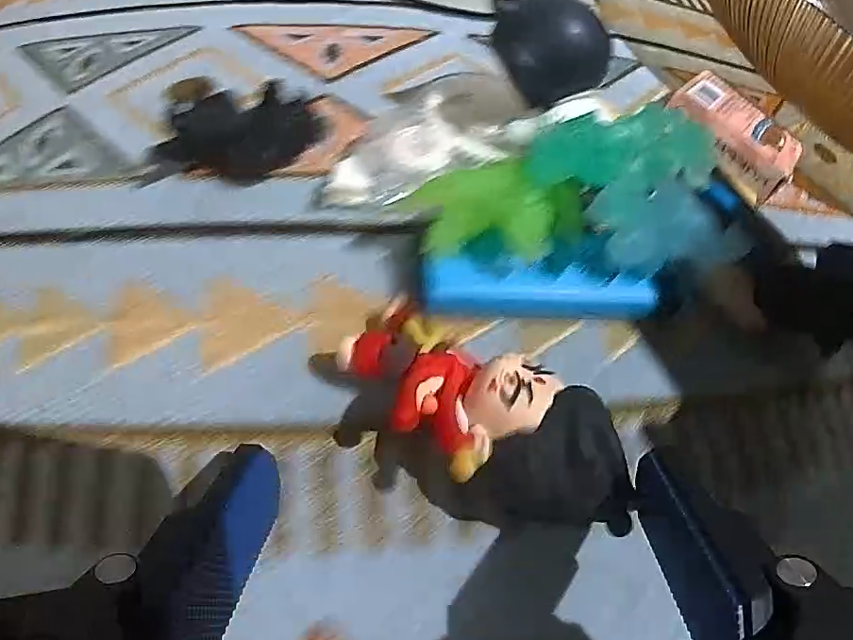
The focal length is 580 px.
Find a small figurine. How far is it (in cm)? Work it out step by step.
Pixel: (540, 442)
Endpoints: (462, 483), (525, 360)
Span in pixels = √((525 − 462)² + (483 − 360)²) = 138 px
Actual span ≈ 2.8 cm
Distance from the camera = focal length × actual span / span in pixels = 580 × 2.8 / 138 = 11.8 cm
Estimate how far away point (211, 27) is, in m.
0.20
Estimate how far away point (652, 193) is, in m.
0.14
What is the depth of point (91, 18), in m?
0.20
